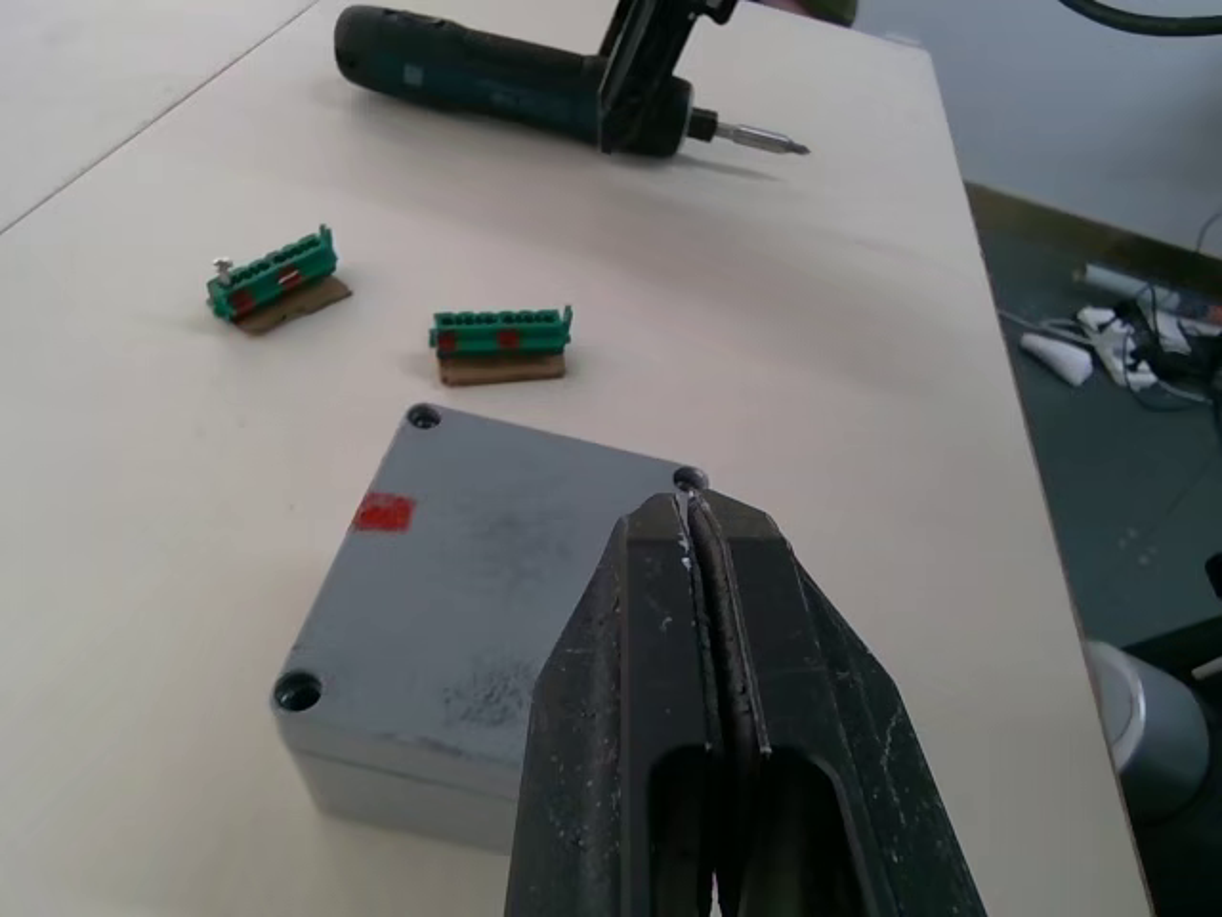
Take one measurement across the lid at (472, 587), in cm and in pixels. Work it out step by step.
Real size: about 8.7 cm
Edge pixels: (367, 822), (542, 432)
Size in pixels = sqrt((542 - 367)^2 + (822 - 432)^2) = 427 px
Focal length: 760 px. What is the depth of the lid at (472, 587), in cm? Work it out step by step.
Distance from the camera = focal length * real size / size in pixels = 760 * 8.7 / 427 = 15.5 cm
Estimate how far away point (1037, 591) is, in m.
0.226
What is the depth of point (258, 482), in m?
0.206
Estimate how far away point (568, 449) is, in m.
0.165
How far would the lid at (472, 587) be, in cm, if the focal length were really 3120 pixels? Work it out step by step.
Distance from the camera = focal length * real size / size in pixels = 3120 * 8.7 / 427 = 63.6 cm
